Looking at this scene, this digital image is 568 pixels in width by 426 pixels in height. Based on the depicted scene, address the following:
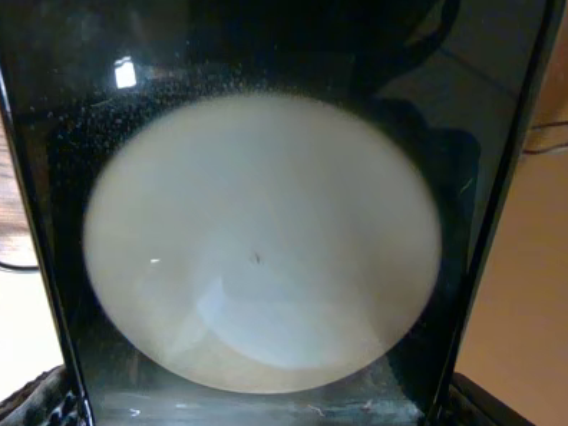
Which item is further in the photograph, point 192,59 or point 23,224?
point 23,224

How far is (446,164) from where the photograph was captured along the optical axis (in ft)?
0.237

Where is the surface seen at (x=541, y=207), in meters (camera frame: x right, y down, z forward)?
(0.453, -0.010, 0.836)

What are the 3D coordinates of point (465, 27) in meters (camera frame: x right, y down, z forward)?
(0.024, -0.024, 0.063)

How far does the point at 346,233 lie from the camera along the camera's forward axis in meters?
0.076

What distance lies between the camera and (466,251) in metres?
0.078

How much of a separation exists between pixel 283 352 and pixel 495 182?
0.152ft

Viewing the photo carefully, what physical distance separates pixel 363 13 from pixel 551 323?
2.928ft

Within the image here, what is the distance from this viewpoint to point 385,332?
0.084 m

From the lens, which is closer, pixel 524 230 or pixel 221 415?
pixel 221 415

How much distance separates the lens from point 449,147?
2.80 inches

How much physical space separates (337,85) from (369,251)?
0.028 metres

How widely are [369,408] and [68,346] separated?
6.0 cm

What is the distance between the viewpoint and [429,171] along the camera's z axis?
0.238 ft

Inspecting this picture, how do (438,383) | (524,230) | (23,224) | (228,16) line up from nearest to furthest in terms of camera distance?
1. (228,16)
2. (438,383)
3. (23,224)
4. (524,230)

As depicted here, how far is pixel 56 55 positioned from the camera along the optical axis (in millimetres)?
63

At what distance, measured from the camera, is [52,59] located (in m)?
0.063

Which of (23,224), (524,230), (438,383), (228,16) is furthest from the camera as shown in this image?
(524,230)

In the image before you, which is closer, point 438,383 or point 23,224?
point 438,383

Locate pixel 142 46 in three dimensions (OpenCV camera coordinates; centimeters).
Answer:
(-1.9, -2.3, 6.3)

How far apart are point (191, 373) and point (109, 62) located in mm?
57

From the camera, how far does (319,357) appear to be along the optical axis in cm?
8.6

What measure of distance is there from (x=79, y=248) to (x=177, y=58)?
3.5cm
